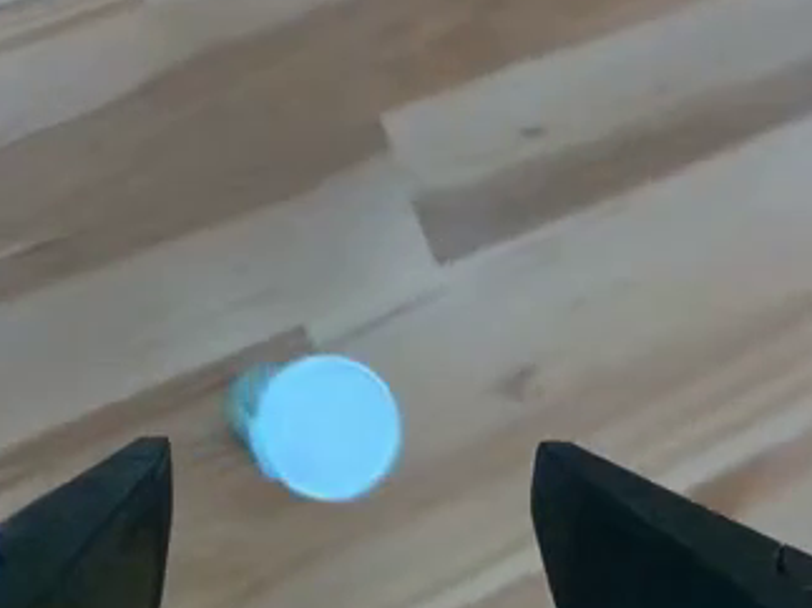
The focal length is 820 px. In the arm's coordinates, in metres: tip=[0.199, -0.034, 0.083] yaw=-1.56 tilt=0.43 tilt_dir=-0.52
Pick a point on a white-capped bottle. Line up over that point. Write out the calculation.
White-capped bottle: pixel (315, 425)
Going straight down, the gripper lands at: (300, 448)
Gap right in the image ~ 0.003 m
Gap up in the image ~ 0.004 m
Image right, in the arm's axes = (cos(yaw), sin(yaw)) = (cos(-1.56), sin(-1.56)) = (0.011, -1.000)
Image up, in the arm's axes = (-sin(yaw), cos(yaw)) = (1.000, 0.011)
Move = gap right * image right + gap up * image up = 0.003 * (0.011, -1.000) + 0.004 * (1.000, 0.011) = (0.004, -0.003) m
New position = tip + move = (0.199, -0.034) + (0.004, -0.003) = (0.203, -0.037) m
Length of the move = sqrt(0.004**2 + (-0.003)**2) = 0.005 m
Already lined up (within 0.02 m)? 0.005 < 0.02, so yes
